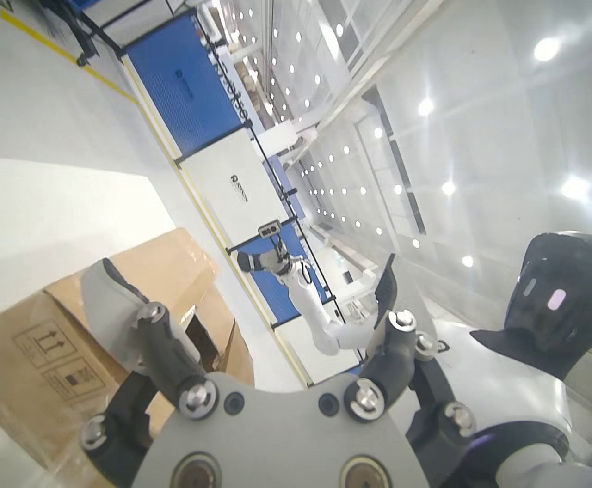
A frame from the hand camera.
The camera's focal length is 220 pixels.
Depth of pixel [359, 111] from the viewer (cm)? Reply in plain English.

The camera sees pixel [359, 111] at a depth of 585.7 centimetres.

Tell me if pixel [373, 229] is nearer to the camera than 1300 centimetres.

Yes

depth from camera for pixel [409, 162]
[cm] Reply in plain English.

Pixel [409, 162] is at a depth of 534.7 centimetres.

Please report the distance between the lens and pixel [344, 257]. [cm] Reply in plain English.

From the lens, pixel [344, 257] is about 754.5 centimetres away.

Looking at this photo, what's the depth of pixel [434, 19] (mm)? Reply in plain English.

In camera coordinates, pixel [434, 19] has a depth of 3548 millimetres.

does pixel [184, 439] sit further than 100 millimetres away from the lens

No

